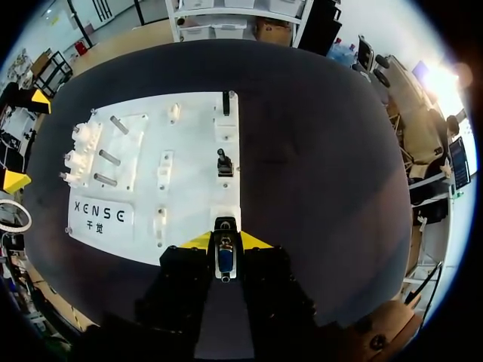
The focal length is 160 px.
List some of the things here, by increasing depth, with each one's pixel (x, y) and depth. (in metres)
metal rod: [100, 178], 0.143 m
metal rod: [103, 153], 0.146 m
metal rod: [115, 121], 0.164 m
black toggle switch: [225, 165], 0.166 m
white task board: [148, 176], 0.189 m

